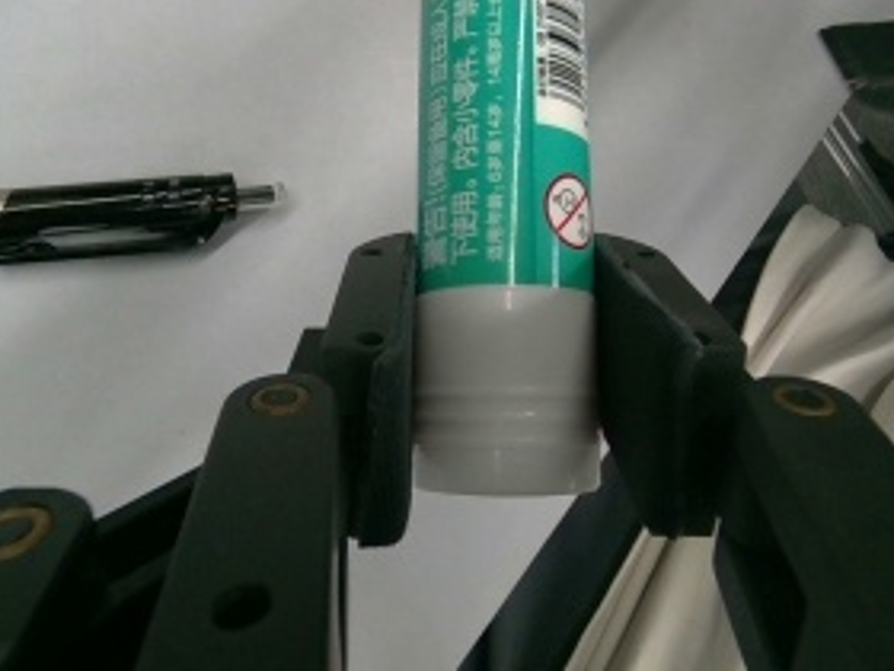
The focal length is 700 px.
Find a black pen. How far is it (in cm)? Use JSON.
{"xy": [145, 215], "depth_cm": 14.7}
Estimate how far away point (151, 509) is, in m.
0.067
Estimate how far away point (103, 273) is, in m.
0.148
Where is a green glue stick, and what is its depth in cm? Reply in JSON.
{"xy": [506, 423], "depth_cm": 8.8}
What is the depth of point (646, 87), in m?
0.220
